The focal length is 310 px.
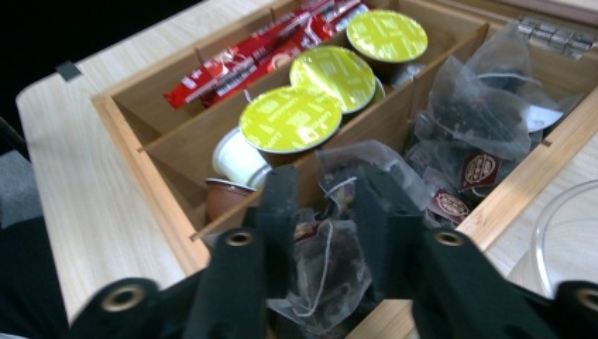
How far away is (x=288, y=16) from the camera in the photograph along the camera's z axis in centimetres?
22.0

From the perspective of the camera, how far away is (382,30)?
0.199 meters

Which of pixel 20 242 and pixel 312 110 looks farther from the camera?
pixel 20 242

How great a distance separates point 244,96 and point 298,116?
0.050 metres

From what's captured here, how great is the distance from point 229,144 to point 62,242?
0.532 ft

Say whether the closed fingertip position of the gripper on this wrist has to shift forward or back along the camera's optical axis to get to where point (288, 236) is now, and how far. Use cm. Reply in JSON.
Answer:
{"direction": "back", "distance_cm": 3.5}

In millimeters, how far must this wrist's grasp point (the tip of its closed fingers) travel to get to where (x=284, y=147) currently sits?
40

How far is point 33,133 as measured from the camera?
1.058 feet

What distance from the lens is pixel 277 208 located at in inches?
3.06

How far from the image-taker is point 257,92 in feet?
0.628

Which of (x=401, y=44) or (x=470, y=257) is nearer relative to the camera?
(x=470, y=257)

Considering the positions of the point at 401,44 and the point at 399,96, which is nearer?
the point at 399,96

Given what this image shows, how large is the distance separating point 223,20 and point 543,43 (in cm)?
35.9

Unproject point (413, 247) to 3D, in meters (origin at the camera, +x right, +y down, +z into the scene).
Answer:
(0.028, 0.019, 0.075)

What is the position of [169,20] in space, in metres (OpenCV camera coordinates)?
(-0.182, -0.213, 0.434)

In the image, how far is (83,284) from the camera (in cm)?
20.8

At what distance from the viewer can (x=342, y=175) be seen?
153 millimetres

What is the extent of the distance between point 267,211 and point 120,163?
0.250m

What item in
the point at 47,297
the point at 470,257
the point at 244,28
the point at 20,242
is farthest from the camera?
the point at 20,242

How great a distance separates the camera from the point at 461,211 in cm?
15.0

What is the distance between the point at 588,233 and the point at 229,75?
0.239 meters

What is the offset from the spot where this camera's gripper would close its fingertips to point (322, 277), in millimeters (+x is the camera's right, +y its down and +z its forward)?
(1, 37, 16)

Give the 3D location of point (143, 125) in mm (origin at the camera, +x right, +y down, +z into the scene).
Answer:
(-112, -33, 222)

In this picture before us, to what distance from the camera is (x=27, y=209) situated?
3.780 feet

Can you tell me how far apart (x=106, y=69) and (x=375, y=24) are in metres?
0.339

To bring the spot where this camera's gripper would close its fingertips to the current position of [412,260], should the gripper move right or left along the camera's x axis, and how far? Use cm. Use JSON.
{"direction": "right", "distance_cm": 1.9}

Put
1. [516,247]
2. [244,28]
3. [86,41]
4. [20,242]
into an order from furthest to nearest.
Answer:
[86,41], [20,242], [244,28], [516,247]
